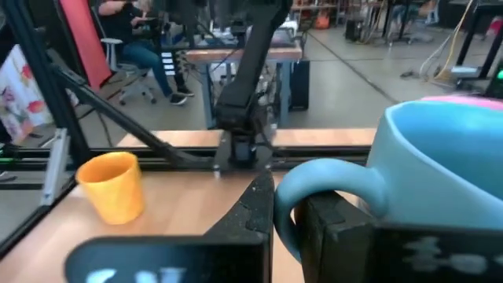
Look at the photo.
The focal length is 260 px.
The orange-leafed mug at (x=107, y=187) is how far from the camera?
Depth: 14.9 inches.
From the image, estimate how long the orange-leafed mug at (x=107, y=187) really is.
4.7 inches or so.
